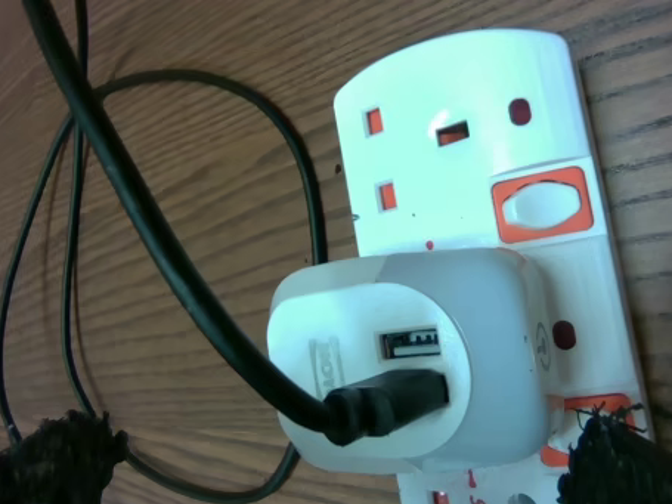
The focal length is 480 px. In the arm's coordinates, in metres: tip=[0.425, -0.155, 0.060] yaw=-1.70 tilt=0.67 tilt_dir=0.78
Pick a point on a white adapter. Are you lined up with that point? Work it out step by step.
White adapter: at (432, 311)
Spot straight below the gripper: (367, 427)
Error right in the image ~ 0.014 m
Error up in the image ~ 0.026 m
Image right, in the arm's axes = (cos(yaw), sin(yaw)) = (cos(-1.70), sin(-1.70)) = (-0.129, -0.992)
Image up, in the arm's axes = (-sin(yaw), cos(yaw)) = (0.992, -0.129)
Move = error right * image right + error up * image up = 0.014 * (-0.129, -0.992) + 0.026 * (0.992, -0.129) = (0.024, -0.017) m
Goal = tip + move = (0.425, -0.155) + (0.024, -0.017) = (0.449, -0.172) m
Distance to move = sqrt(0.024**2 + (-0.017)**2) = 0.029 m
Lined up (within 0.02 m)? 0.029 >= 0.02, so no
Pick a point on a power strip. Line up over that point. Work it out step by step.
Power strip: at (467, 150)
Spot straight below the gripper: (367, 427)
Error right in the image ~ 0.010 m
Error up in the image ~ 0.063 m
Image right, in the arm's axes = (cos(yaw), sin(yaw)) = (cos(-1.70), sin(-1.70)) = (-0.129, -0.992)
Image up, in the arm's axes = (-sin(yaw), cos(yaw)) = (0.992, -0.129)
Move = error right * image right + error up * image up = 0.010 * (-0.129, -0.992) + 0.063 * (0.992, -0.129) = (0.061, -0.018) m
Goal = tip + move = (0.425, -0.155) + (0.061, -0.018) = (0.486, -0.173) m
Distance to move = sqrt(0.061**2 + (-0.018)**2) = 0.064 m
Already lined up (within 0.02 m)? 0.064 >= 0.02, so no
